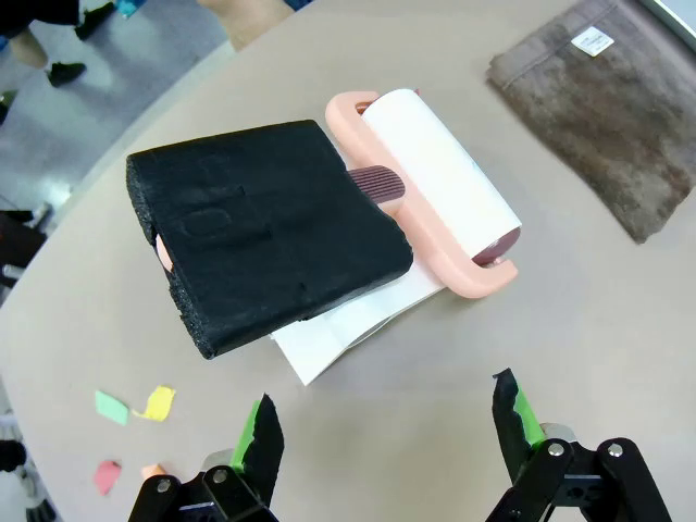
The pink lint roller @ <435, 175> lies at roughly 0.19 meters from the camera.
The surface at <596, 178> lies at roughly 0.22 meters from the camera.
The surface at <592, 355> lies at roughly 0.21 meters from the camera.
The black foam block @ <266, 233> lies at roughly 0.13 meters from the camera.
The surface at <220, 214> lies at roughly 0.13 meters from the camera.
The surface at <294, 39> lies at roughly 0.29 meters from the camera.
